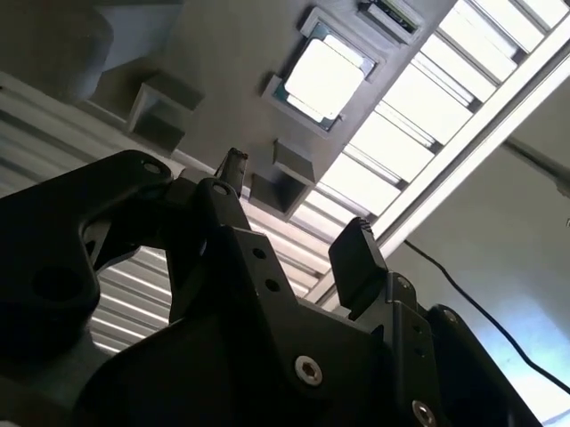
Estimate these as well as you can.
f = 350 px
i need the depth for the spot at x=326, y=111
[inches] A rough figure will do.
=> Somewhere near 9 inches.
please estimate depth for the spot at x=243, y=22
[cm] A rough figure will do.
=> Approximately 22 centimetres.
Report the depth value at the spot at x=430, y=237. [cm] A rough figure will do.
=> Roughly 113 centimetres.
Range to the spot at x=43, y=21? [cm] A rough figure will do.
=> The depth is 10 centimetres.
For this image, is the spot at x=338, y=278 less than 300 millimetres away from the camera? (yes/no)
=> Yes
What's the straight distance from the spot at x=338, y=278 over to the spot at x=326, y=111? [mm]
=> ~140 millimetres
